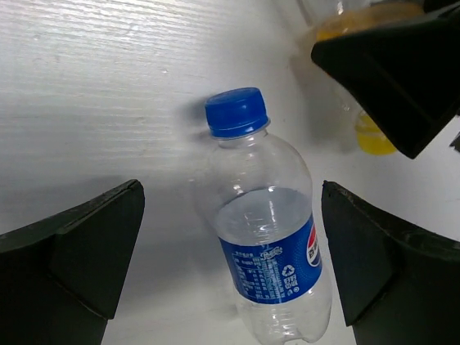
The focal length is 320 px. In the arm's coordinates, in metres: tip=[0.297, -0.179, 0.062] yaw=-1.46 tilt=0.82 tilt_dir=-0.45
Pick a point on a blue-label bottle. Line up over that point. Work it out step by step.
Blue-label bottle: pixel (269, 248)
Where the gripper would land: (209, 175)
Gap right in the image ~ 0.019 m
Gap up in the image ~ -0.033 m
Image right, in the arm's axes = (cos(yaw), sin(yaw)) = (cos(-1.46), sin(-1.46)) = (0.111, -0.994)
Image up, in the arm's axes = (-sin(yaw), cos(yaw)) = (0.994, 0.111)
Move = gap right * image right + gap up * image up = 0.019 * (0.111, -0.994) + (-0.033) * (0.994, 0.111) = (-0.031, -0.023) m
Target = tip + move = (0.297, -0.179) + (-0.031, -0.023) = (0.266, -0.202) m
Distance to move = sqrt((-0.031)**2 + (-0.023)**2) = 0.039 m
Lined up to begin with (within 0.02 m)? 0.039 >= 0.02, so no
